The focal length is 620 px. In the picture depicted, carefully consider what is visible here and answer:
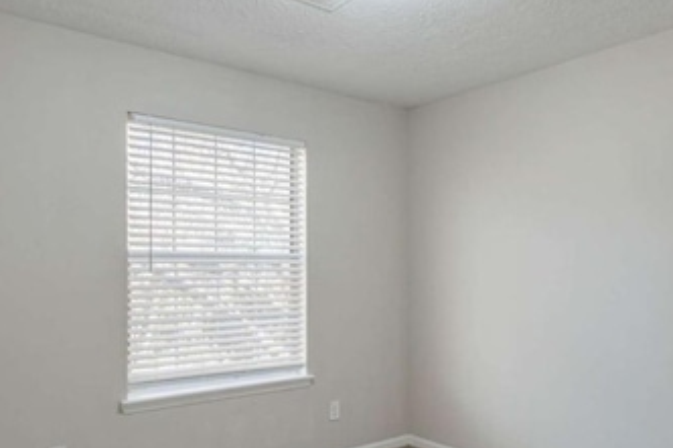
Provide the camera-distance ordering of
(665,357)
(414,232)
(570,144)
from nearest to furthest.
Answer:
(665,357) → (570,144) → (414,232)

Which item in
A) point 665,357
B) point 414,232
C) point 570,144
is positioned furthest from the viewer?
point 414,232

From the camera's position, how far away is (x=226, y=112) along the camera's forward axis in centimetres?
372

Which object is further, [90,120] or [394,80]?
[394,80]

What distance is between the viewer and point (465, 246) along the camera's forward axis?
13.4 feet

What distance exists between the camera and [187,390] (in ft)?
11.3

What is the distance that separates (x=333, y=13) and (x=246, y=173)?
1179 millimetres

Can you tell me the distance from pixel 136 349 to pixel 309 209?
1.33 m

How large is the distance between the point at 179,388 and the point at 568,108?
266 centimetres

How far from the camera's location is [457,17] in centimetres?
294

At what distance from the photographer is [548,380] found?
3458mm

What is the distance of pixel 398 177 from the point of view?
4.49 meters

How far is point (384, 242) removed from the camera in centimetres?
437

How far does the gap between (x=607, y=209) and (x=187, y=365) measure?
96.2 inches

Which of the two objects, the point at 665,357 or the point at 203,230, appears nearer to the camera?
the point at 665,357

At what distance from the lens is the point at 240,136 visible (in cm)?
377

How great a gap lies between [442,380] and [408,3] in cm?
247

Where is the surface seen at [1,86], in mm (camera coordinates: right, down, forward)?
(-1504, -607, 3040)

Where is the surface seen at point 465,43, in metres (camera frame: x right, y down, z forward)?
(0.67, -0.91, 3.27)

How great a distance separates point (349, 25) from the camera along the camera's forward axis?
10.1 ft

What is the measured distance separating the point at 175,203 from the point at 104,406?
112 cm

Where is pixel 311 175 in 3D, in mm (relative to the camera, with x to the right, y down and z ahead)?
(-148, -294, 4021)

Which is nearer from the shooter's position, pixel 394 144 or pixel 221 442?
pixel 221 442
